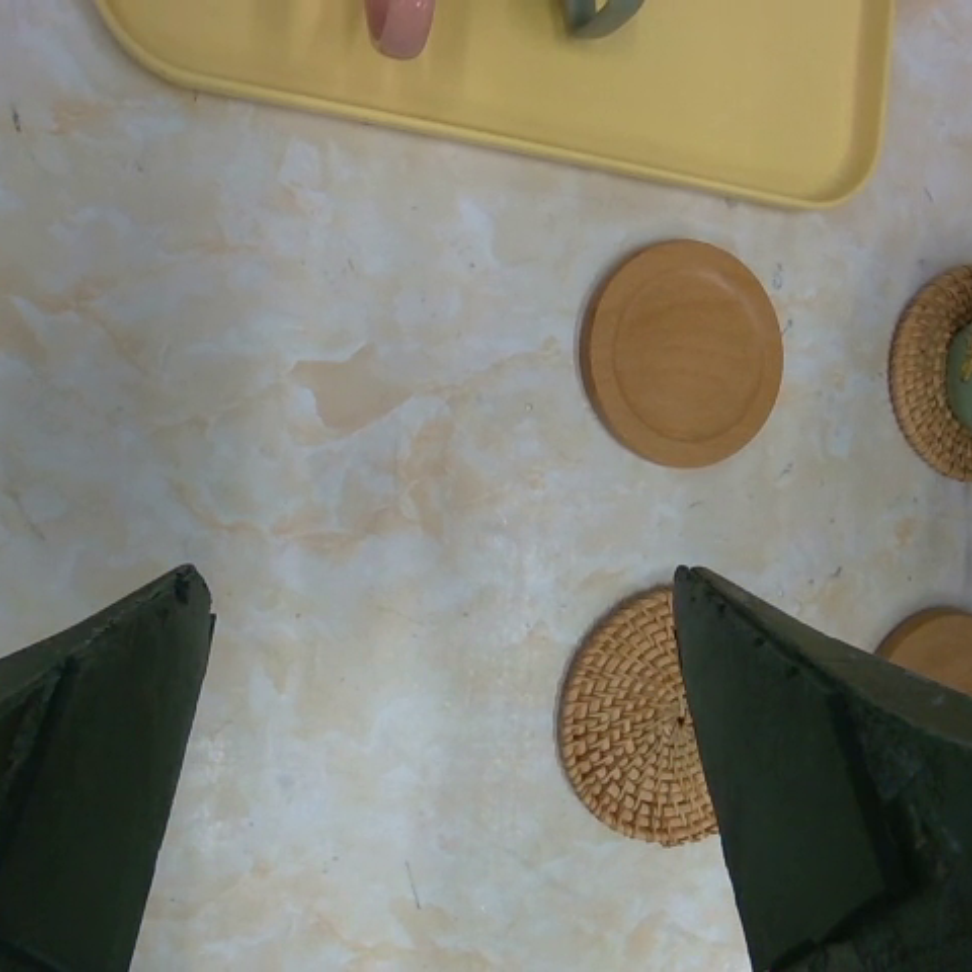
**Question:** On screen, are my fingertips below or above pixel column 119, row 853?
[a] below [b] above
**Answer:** [b]

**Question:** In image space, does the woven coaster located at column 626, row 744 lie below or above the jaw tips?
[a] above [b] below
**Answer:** [b]

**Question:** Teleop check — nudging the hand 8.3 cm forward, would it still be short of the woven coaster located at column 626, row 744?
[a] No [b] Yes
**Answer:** [a]

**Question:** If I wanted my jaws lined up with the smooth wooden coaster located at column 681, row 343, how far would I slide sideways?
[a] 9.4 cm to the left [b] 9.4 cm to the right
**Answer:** [b]

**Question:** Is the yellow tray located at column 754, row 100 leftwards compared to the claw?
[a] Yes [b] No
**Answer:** [b]

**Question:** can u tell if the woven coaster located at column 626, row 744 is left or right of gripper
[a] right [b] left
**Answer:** [a]

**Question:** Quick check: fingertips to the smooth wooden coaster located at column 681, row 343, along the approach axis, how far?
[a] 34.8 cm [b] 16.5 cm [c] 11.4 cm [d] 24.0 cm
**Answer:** [b]

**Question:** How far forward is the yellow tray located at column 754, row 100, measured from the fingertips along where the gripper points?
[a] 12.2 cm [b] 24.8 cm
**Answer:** [b]

